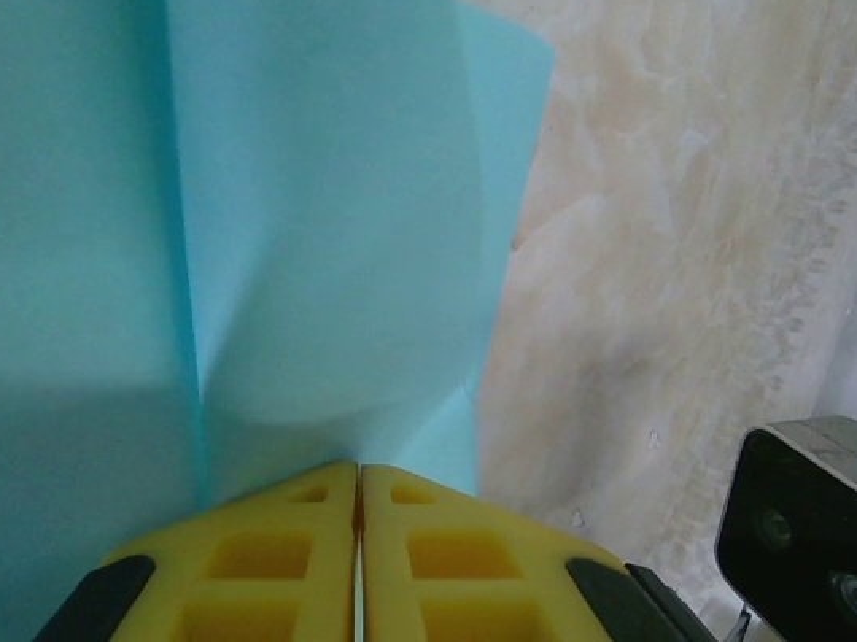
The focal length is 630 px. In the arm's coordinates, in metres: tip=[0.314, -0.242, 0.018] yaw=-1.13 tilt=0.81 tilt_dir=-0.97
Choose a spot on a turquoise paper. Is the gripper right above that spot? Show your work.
Turquoise paper: pixel (46, 197)
Going straight down, the gripper lands at: (341, 482)
Gap right in the picture: about -0.036 m
Gap up in the picture: about 0.050 m
Picture right, in the arm's axes = (cos(yaw), sin(yaw)) = (cos(-1.13), sin(-1.13)) = (0.427, -0.904)
Picture up, in the arm's axes = (-sin(yaw), cos(yaw)) = (0.904, 0.427)
Move = gap right * picture right + gap up * picture up = -0.036 * (0.427, -0.904) + 0.050 * (0.904, 0.427) = (0.030, 0.054) m
Target = tip + move = (0.314, -0.242) + (0.030, 0.054) = (0.344, -0.188) m
Length of the move = sqrt(0.030^2 + 0.054^2) = 0.062 m
Lined up (within 0.02 m)? 0.062 >= 0.02, so no
